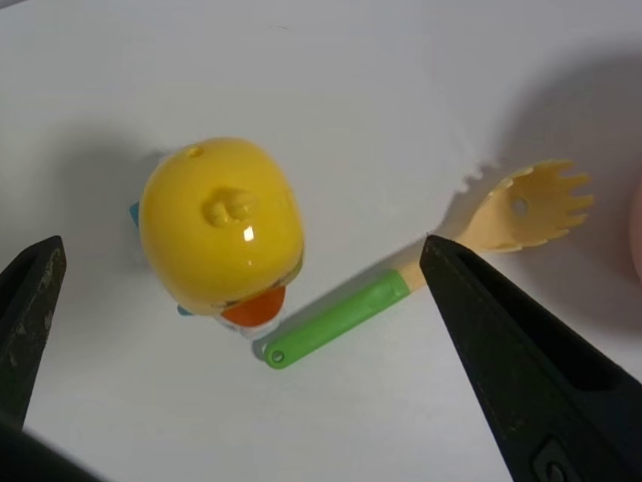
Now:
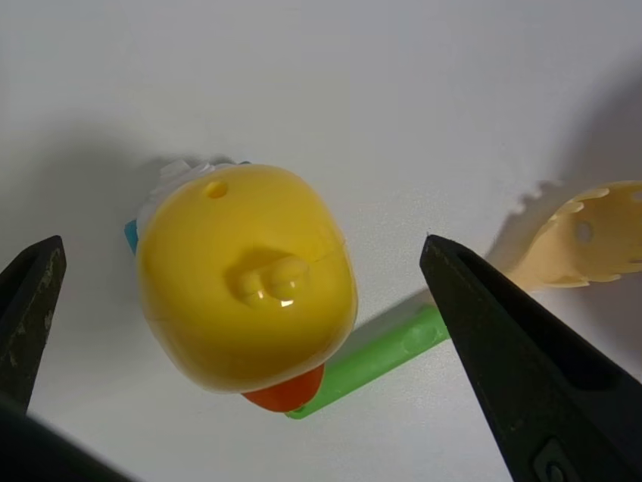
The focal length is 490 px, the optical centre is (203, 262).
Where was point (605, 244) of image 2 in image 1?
[536, 215]
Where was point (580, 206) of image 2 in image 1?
[510, 183]
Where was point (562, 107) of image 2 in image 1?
[496, 102]
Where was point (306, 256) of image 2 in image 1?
[258, 193]
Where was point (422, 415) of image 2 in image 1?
[388, 367]
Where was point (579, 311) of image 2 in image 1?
[517, 272]
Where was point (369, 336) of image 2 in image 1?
[339, 299]
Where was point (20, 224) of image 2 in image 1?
[41, 211]
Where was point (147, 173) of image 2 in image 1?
[147, 166]
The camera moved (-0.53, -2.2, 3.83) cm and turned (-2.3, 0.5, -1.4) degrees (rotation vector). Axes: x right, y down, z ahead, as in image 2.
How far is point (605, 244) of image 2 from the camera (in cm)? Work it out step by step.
Match in image 1: (536, 215)
Lens distortion: small
Corrected for the turn = (536, 215) rotated by (2.3, -0.5, 1.4) degrees = (532, 204)
Disparity in x = 532 − 605 = -73 px
Pixels from centre = 532 − 203 = 329 px
Depth = (focal length × move right − pixels from centre × move ahead) / disparity = (490 × (-0.53) − 329 × 3.83) / (-73) = (-259.7 − 1260.07) / (-73) = -1519.77 / (-73) = 20.8 cm
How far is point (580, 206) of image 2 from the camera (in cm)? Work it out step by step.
Match in image 1: (510, 183)
Lens distortion: small
Corrected for the turn = (510, 183) rotated by (2.3, -0.5, 1.4) degrees = (508, 171)
Disparity in x = 508 − 580 = -72 px
Pixels from centre = 508 − 203 = 305 px
Depth = (focal length × move right − pixels from centre × move ahead) / disparity = (490 × (-0.53) − 305 × 3.83) / (-72) = (-259.7 − 1168.15) / (-72) = -1427.85 / (-72) = 19.8 cm
